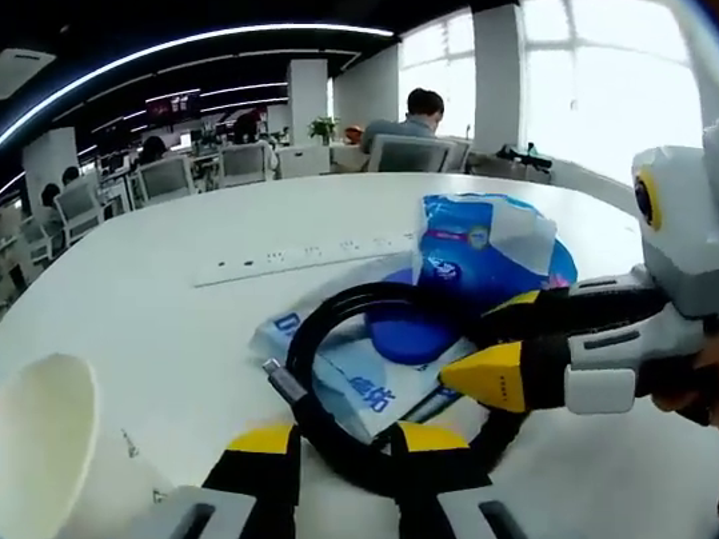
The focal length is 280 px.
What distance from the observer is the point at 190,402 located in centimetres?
13.7

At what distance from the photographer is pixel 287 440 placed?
0.09 m

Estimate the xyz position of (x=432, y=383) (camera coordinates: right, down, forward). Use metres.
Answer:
(0.041, 0.062, 0.143)

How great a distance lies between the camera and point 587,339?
0.08 m

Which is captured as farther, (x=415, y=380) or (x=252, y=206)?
(x=252, y=206)

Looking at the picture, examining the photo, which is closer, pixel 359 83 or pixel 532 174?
pixel 532 174

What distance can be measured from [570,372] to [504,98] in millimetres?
3452

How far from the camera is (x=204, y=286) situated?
261 millimetres

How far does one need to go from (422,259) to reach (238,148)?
2887 mm

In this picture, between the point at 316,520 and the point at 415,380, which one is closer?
the point at 316,520

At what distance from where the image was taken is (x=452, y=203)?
0.681 feet

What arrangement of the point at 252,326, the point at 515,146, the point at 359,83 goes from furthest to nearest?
the point at 359,83
the point at 515,146
the point at 252,326

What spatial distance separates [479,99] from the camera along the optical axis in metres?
2.81

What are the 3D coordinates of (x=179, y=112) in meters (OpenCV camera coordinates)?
(-2.385, -2.182, 2.797)

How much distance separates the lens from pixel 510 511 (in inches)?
1.68

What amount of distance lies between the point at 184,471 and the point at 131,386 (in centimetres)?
8.7

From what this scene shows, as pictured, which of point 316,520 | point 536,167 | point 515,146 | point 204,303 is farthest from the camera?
point 515,146

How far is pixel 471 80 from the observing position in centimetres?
292.7

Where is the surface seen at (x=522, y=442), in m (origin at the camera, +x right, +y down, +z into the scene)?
(0.091, 0.093, 0.115)

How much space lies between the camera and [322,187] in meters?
0.69

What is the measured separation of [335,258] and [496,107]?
335.6 cm

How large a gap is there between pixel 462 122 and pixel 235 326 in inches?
158.60

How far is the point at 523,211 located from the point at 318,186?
1.936ft
